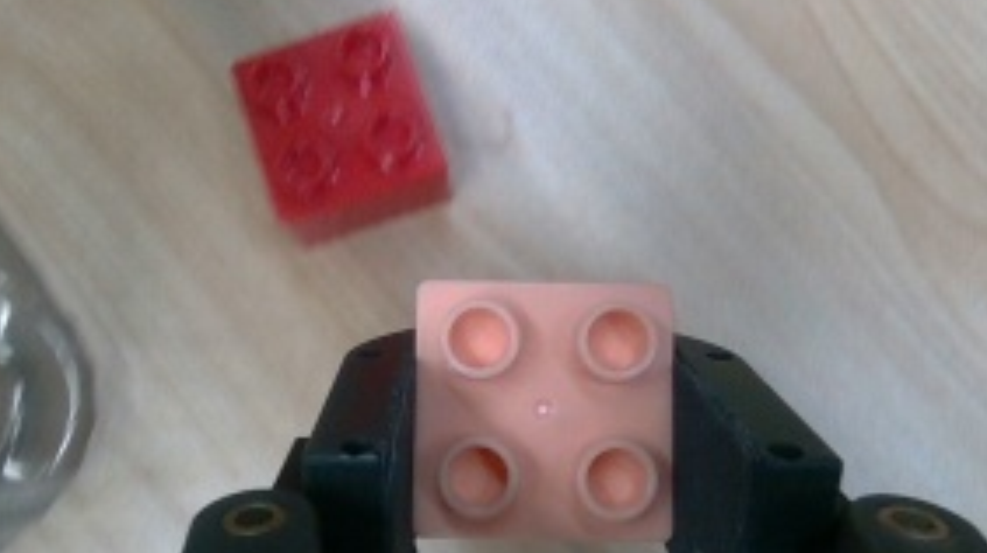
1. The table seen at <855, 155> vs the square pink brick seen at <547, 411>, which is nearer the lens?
the square pink brick
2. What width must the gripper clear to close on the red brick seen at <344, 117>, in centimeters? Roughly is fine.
around 3 cm
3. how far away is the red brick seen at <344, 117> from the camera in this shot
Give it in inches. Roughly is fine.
around 5 in
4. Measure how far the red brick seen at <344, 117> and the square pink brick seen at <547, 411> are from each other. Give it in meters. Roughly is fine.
around 0.07 m
